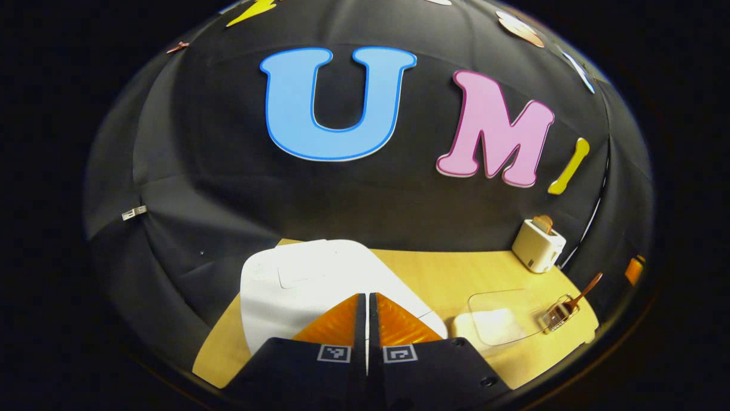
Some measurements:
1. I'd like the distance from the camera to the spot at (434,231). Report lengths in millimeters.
553 mm
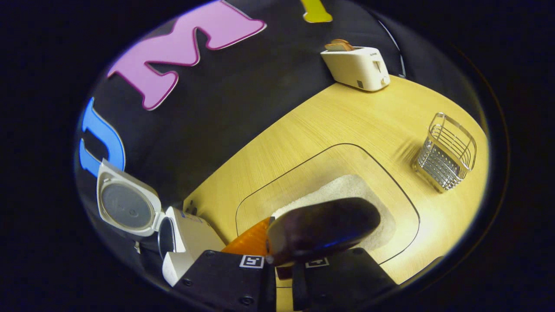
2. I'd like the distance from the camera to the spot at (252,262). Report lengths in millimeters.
61 mm
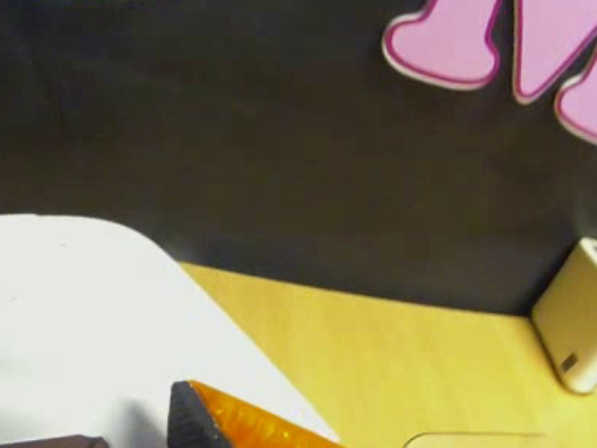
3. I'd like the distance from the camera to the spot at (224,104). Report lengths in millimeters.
409 mm
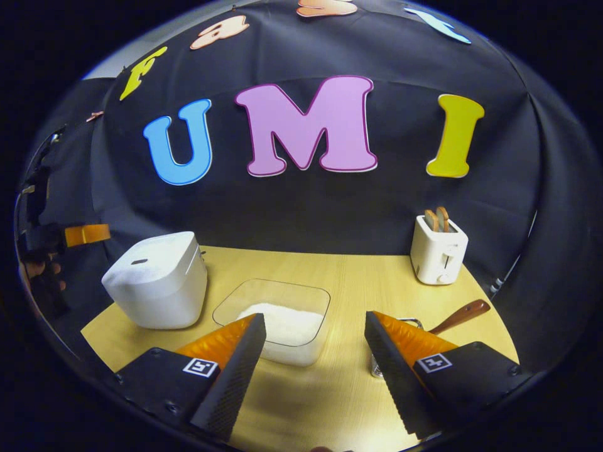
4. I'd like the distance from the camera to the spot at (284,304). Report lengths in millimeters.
429 mm
